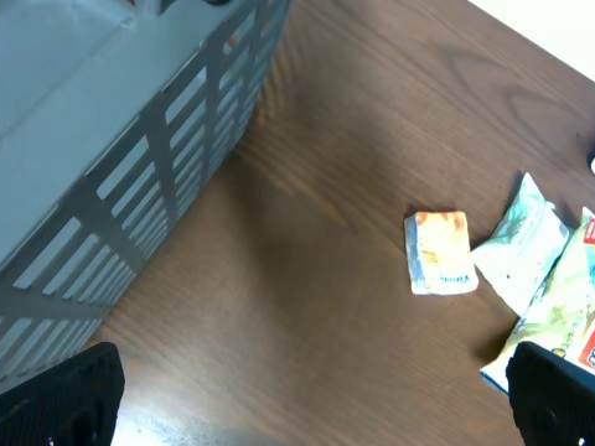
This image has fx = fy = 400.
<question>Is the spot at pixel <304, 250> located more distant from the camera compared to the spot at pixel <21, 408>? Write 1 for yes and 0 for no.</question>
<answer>1</answer>
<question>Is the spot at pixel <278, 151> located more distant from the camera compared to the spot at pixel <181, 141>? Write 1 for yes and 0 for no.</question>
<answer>1</answer>
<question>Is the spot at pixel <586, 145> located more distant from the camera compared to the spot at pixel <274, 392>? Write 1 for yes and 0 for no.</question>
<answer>1</answer>
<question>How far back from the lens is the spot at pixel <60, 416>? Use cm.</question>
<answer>7.6</answer>
